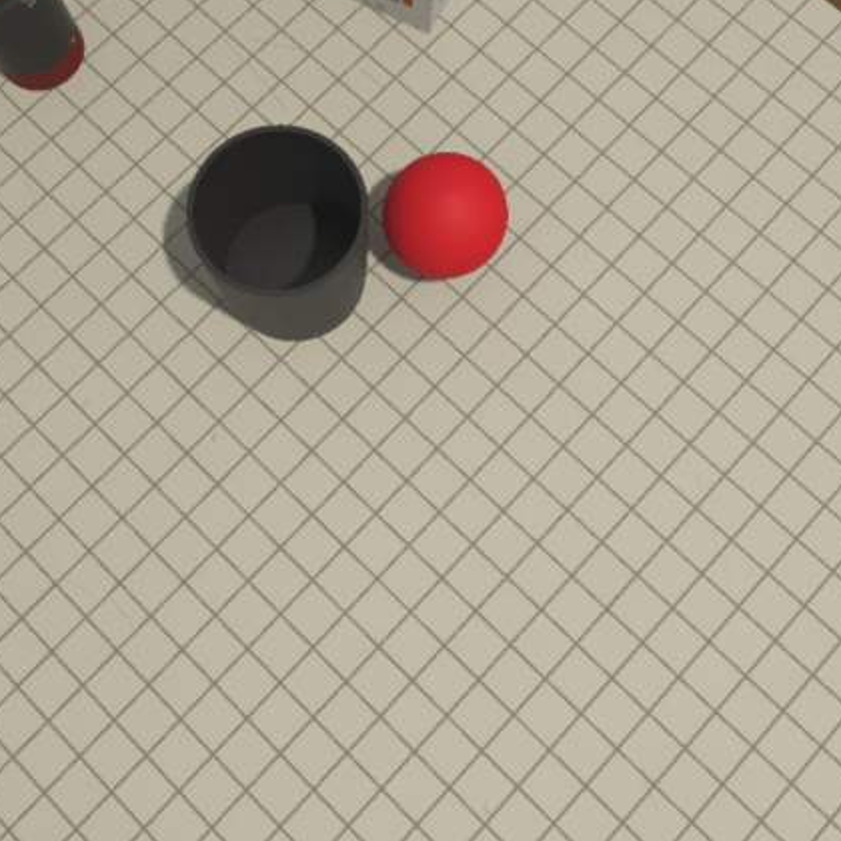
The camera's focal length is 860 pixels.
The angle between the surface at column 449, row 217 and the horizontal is 23°.
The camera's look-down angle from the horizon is 81°.
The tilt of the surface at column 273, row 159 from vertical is 1°.
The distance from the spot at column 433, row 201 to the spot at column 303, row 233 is 7.5 cm.
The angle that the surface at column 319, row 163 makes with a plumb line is 0°.
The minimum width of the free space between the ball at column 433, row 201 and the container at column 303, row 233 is 0.9 cm.
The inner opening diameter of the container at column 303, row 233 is 6.6 cm.
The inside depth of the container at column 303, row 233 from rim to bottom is 7.2 cm.
